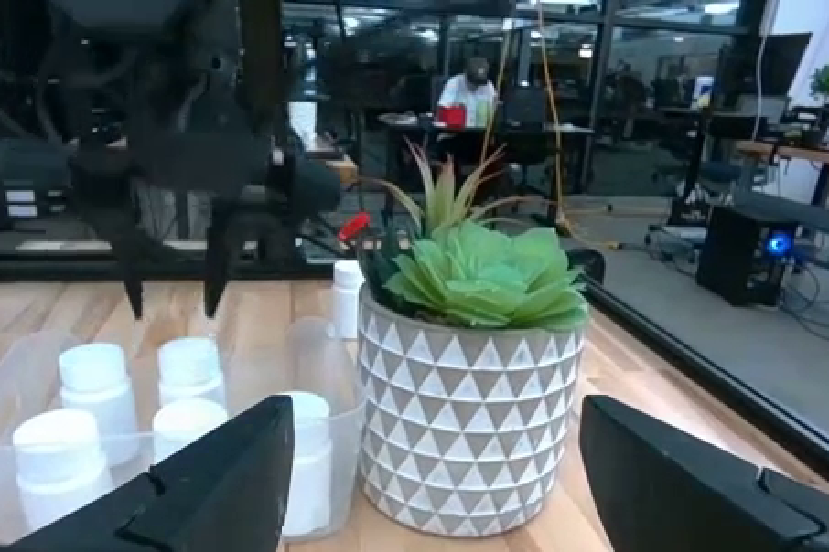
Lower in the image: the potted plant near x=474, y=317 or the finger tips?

the finger tips

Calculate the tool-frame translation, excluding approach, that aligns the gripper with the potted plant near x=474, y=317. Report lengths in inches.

1.1 inches right, 1.6 inches down

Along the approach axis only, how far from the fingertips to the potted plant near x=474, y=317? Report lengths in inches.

7.0 inches

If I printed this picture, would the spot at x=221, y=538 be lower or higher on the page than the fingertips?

lower

